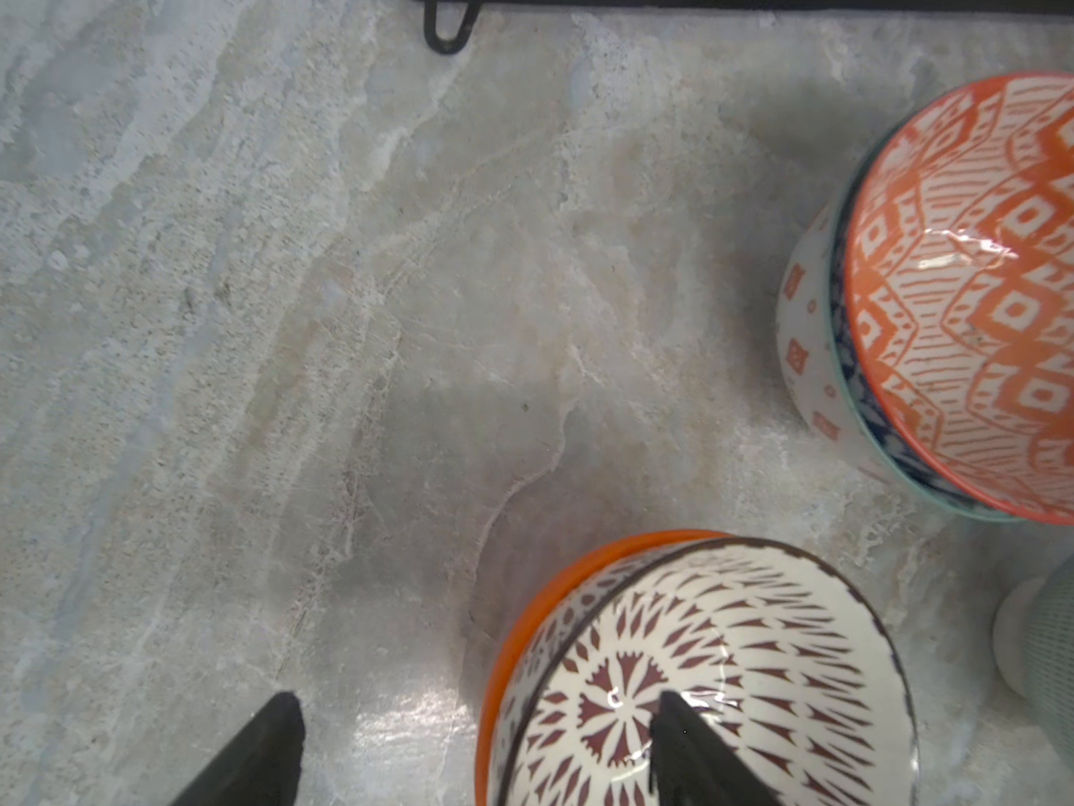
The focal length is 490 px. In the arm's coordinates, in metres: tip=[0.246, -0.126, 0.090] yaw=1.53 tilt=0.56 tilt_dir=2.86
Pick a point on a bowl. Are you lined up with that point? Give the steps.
Bowl: pixel (1012, 266)
Going straight down, the gripper lands at: (447, 606)
Error right in the image ~ 0.189 m
Error up in the image ~ 0.108 m
Image right, in the arm's axes = (cos(yaw), sin(yaw)) = (cos(1.53), sin(1.53)) = (0.041, 0.999)
Image up, in the arm's axes = (-sin(yaw), cos(yaw)) = (-0.999, 0.041)
Move = error right * image right + error up * image up = 0.189 * (0.041, 0.999) + 0.108 * (-0.999, 0.041) = (-0.100, 0.193) m
New position = tip + move = (0.246, -0.126) + (-0.100, 0.193) = (0.146, 0.067) m
Length of the move = sqrt((-0.100)**2 + 0.193**2) = 0.217 m
Lined up (within 0.02 m)? 0.217 >= 0.02, so no
